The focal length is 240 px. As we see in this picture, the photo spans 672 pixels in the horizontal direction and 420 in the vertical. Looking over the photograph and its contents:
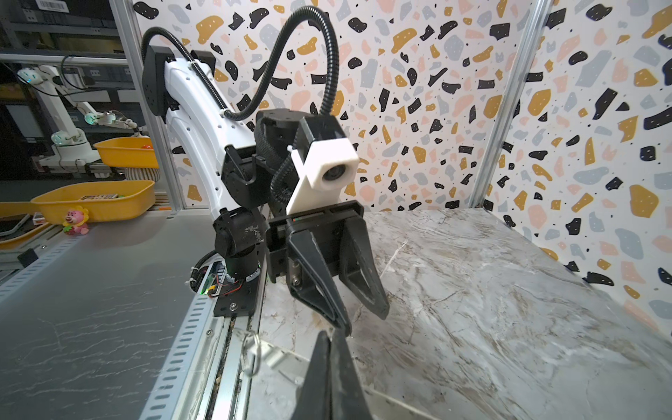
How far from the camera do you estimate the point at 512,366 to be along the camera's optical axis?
363 mm

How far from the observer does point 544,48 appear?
63.1 cm

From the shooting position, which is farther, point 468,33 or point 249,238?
point 468,33

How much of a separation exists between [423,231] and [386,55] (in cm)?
47.3

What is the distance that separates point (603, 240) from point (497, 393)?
45.7cm

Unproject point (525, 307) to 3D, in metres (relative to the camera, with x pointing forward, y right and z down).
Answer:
(0.461, 0.383, 0.181)

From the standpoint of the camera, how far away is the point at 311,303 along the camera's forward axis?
0.659ft

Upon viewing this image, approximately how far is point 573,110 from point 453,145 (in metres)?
0.281

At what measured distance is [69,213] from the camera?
1.920 ft

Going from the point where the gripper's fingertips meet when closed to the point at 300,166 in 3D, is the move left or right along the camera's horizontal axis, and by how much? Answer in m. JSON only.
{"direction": "left", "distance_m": 0.025}

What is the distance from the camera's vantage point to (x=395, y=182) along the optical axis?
0.815 meters

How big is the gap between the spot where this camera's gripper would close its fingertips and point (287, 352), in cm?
32.3

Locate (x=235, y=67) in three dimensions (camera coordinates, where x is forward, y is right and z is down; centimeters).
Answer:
(61.7, -25.0, -34.6)

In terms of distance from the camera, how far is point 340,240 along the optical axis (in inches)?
9.25

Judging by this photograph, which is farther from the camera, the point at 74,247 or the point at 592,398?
the point at 74,247

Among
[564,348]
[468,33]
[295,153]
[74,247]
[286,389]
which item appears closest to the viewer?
[295,153]

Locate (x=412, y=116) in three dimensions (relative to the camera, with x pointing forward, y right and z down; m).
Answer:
(0.730, 0.254, -0.266)

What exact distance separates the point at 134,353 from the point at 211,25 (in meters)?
0.659

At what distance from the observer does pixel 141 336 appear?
37.9cm

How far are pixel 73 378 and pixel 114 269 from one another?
9.00 inches

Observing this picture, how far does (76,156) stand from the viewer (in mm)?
943

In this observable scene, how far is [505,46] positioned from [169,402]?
103.9cm

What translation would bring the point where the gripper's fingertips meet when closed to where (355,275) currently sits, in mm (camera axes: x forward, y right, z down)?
(131, 23, 9)

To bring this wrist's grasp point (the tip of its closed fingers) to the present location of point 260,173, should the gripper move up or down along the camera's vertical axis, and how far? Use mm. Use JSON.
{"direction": "up", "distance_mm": 92}

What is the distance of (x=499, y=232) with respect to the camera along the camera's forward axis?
690 millimetres

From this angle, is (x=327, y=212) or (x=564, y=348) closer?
(x=327, y=212)

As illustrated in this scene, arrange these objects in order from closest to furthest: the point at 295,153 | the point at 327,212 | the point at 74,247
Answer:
the point at 295,153
the point at 327,212
the point at 74,247
